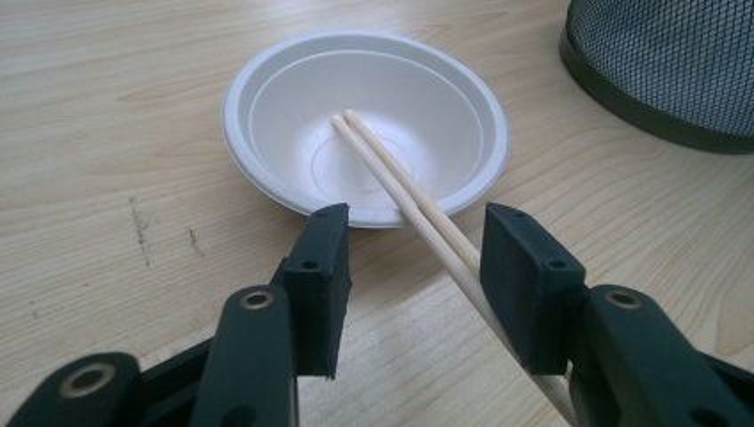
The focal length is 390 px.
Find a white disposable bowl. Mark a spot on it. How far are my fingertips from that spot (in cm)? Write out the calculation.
Where the fingertips would meet: at (410, 239), depth ~ 11.4 cm
White disposable bowl: at (427, 98), depth ~ 21.3 cm
Ahead = object depth - fingertip depth = 21.3 - 11.4 = 9.9 cm
Right of the fingertips ~ 1.8 cm
Down from the fingertips ~ -7.1 cm
Straight-line distance = sqrt(ahead**2 + right**2 + down**2) = sqrt(9.9**2 + 1.8**2 + (-7.1)**2) = 12.3 cm
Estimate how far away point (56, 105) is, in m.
0.218
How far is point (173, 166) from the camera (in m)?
0.203
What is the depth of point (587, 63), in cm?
28.5
